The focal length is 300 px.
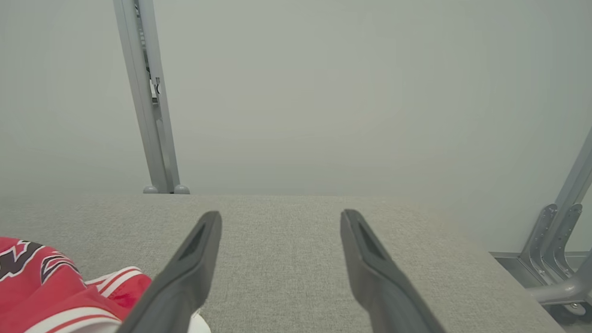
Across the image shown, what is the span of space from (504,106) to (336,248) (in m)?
0.574

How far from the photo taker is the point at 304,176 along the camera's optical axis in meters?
0.745

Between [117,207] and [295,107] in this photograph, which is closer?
[117,207]

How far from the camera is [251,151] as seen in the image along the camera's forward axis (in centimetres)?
71.9

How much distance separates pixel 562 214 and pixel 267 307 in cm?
86.3

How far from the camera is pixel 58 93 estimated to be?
2.096 ft

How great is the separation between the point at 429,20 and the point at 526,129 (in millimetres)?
338

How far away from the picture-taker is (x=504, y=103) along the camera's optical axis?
26.59 inches

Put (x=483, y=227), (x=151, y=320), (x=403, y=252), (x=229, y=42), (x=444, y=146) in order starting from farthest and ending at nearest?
(x=483, y=227) > (x=444, y=146) > (x=229, y=42) > (x=403, y=252) > (x=151, y=320)

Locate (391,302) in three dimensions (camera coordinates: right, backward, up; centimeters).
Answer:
(2.3, -7.0, -3.3)

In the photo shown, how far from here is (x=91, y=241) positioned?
316mm

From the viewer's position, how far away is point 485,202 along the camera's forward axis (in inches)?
30.24

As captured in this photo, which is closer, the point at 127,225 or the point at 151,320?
the point at 151,320

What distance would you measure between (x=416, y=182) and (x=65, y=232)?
0.710 meters

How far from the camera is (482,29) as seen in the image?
2.038 feet

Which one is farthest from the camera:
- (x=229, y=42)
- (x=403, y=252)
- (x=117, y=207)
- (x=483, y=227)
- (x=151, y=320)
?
(x=483, y=227)

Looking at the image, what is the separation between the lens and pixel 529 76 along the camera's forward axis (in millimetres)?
654

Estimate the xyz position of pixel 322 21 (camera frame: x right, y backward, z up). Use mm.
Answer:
(50, -616, 287)

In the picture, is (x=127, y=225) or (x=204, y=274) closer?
(x=204, y=274)

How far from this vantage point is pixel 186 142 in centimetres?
71.0

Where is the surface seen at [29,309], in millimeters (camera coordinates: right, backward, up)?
(-150, -147, -80)

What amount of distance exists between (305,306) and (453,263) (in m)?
0.190

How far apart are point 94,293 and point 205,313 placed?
0.304 feet
